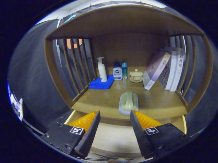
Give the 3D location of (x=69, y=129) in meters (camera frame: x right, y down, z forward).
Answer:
(-0.051, 0.066, 0.059)

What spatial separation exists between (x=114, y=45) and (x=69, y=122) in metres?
0.544

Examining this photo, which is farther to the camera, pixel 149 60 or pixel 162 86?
pixel 149 60

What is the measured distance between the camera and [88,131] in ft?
0.220

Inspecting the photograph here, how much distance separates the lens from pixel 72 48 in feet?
0.995

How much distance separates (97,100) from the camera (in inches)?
13.06

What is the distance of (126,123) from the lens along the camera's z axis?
0.298m

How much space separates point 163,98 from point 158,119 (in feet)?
0.436

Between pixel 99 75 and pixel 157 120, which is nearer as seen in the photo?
pixel 157 120

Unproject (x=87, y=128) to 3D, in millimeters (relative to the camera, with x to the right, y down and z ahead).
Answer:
(-30, 72, 73)

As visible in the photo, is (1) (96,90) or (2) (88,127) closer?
(2) (88,127)

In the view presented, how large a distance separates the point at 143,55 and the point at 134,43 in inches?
4.08

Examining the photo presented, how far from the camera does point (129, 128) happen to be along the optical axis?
26.6cm

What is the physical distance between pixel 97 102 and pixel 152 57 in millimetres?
439

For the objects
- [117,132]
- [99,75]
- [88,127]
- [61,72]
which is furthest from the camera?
[61,72]

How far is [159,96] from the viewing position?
27.5 cm

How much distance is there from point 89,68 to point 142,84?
0.365 meters

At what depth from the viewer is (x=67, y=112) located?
1026 millimetres

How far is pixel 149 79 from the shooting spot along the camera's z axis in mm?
333

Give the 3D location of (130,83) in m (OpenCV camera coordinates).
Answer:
(0.135, 0.012, 0.440)

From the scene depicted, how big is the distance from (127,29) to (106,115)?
45.6 cm

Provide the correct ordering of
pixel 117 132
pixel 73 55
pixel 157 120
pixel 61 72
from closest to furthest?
pixel 157 120, pixel 117 132, pixel 73 55, pixel 61 72

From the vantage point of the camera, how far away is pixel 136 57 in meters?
0.414
